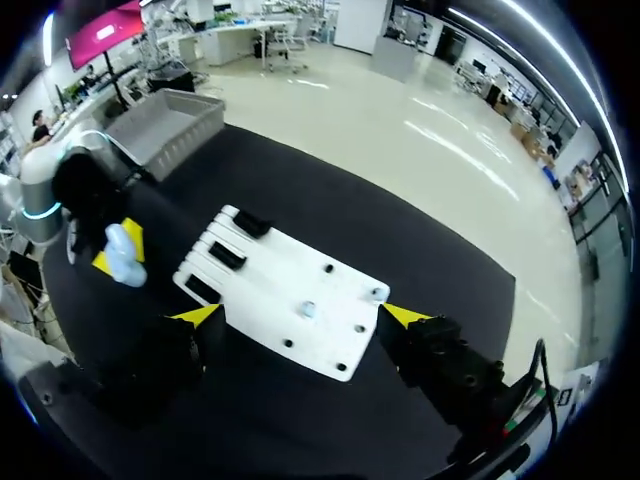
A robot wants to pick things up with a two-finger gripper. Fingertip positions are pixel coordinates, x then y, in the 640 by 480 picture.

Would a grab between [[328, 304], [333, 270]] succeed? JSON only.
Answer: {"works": false, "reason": "misses"}

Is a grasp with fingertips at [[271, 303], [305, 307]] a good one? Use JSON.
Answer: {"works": false, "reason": "finger_hits_object"}

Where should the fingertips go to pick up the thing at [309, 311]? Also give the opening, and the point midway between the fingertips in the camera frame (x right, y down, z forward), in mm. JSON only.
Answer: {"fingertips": [[295, 311], [319, 311]], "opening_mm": 33, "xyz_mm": [-2, 106, 274]}

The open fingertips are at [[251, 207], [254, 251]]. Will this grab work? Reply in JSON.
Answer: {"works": true}

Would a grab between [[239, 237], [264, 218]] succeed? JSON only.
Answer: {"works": true}

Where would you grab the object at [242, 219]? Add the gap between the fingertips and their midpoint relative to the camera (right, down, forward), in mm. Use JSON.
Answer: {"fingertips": [[243, 240], [262, 217]], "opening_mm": 48, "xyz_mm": [-84, -8, 315]}

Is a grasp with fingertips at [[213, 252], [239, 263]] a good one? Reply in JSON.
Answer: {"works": false, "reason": "too_narrow"}

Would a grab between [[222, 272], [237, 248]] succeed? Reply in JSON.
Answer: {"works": true}

